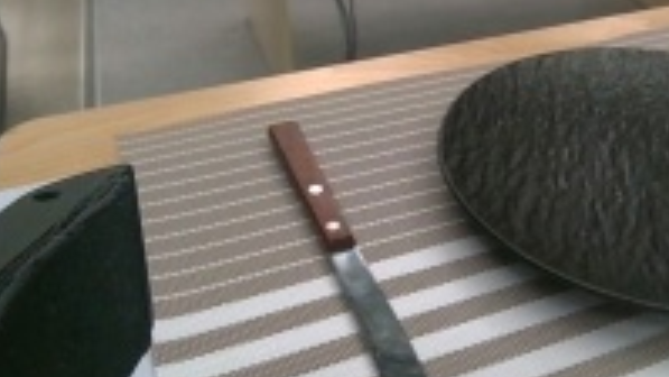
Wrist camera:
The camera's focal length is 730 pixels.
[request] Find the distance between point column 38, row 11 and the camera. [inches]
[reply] 87.4
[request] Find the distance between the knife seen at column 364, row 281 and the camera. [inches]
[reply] 11.7
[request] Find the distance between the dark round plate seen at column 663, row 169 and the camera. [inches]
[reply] 13.2
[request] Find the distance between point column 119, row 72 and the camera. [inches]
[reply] 74.3
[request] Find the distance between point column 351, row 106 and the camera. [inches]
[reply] 16.4
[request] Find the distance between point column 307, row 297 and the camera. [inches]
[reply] 11.7
